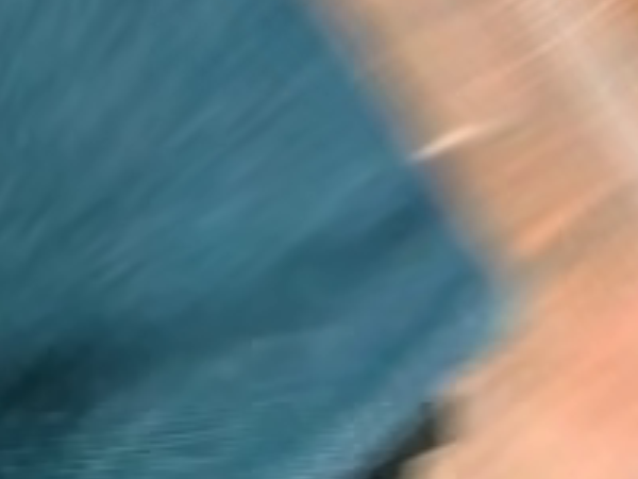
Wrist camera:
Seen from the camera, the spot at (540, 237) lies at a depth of thirty-four centimetres.
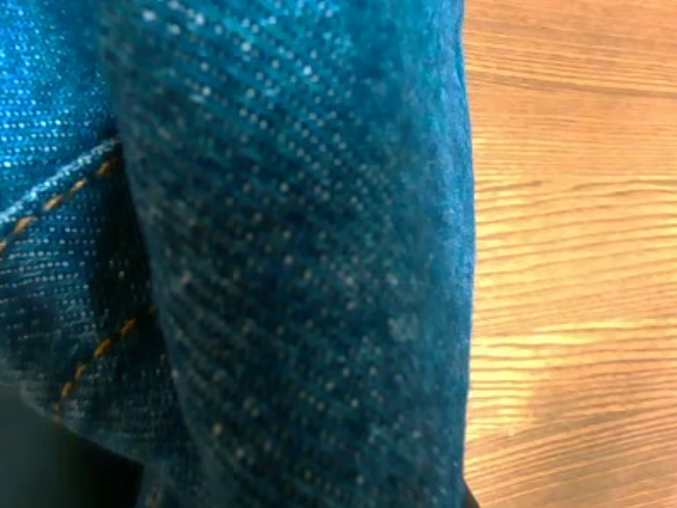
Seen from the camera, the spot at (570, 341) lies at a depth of forty-four centimetres.
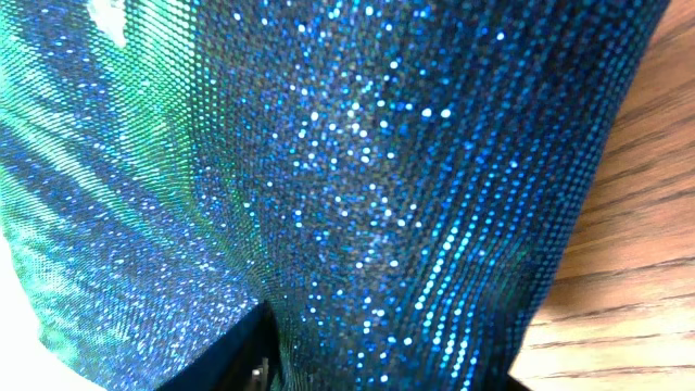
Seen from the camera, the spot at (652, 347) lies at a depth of eight centimetres.
